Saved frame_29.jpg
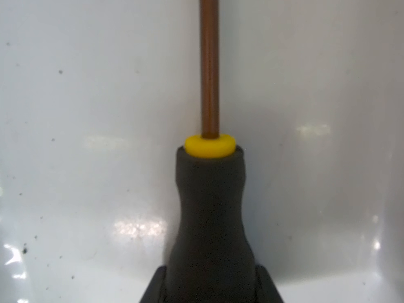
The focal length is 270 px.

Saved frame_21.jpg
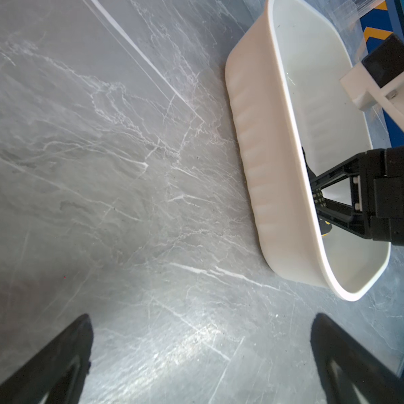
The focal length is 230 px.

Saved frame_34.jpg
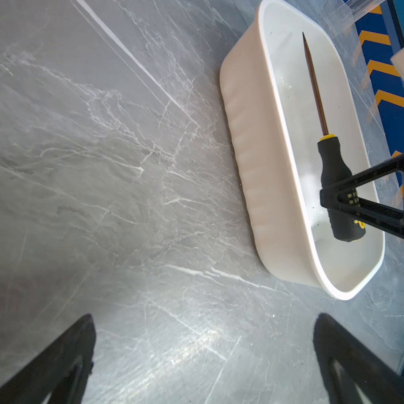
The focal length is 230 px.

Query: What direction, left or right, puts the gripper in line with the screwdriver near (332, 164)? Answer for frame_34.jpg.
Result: right
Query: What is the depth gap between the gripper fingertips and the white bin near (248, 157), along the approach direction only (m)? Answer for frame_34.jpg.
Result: 0.132
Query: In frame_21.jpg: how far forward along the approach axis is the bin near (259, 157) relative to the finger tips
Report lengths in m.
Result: 0.123
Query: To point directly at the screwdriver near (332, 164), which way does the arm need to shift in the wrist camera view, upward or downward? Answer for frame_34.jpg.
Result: up
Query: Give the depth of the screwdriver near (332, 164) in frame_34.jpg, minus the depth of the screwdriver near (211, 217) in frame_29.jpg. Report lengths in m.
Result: 0.140
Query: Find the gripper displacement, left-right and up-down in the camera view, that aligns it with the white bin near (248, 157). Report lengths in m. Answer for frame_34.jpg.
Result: 0.033 right, 0.028 up
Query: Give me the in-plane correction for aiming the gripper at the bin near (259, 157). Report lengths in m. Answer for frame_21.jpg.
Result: 0.043 right, 0.031 up
